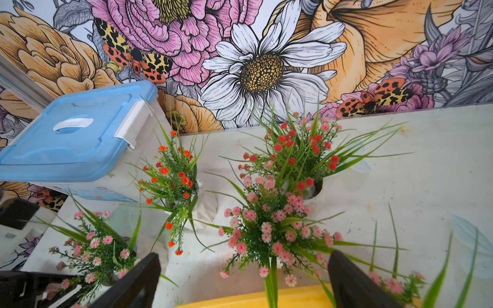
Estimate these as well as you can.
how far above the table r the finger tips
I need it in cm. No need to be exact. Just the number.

25

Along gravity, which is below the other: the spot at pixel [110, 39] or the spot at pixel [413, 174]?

spot at pixel [413, 174]

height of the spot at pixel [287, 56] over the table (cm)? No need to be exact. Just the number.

16

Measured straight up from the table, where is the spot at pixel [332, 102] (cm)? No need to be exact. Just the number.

4

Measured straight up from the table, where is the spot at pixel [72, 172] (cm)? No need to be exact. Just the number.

18

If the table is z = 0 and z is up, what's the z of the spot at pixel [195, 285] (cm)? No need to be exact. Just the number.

0

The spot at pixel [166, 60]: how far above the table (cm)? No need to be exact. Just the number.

20

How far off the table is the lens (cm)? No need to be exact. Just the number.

35

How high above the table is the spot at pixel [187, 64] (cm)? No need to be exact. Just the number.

18

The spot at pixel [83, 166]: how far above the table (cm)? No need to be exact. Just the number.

18

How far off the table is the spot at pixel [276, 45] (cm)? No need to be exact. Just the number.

18

